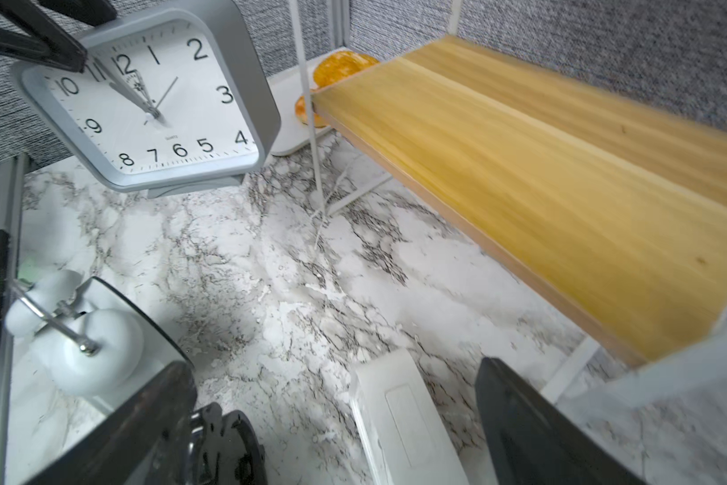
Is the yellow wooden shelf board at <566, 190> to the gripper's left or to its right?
right

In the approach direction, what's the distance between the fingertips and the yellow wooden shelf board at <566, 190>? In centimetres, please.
about 11 cm

